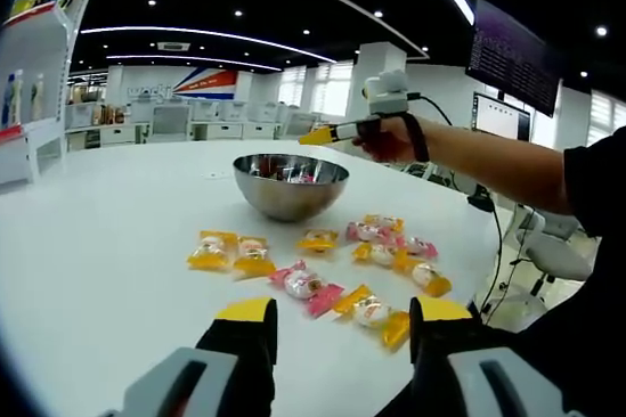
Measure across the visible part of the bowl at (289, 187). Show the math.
Real size ≈ 15.7 cm
Opposite edges: (240, 187), (343, 187)
Size in pixels = 343 − 240 = 103 px
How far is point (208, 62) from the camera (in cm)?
542.5
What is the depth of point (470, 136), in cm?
32.5
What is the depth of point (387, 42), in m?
4.020
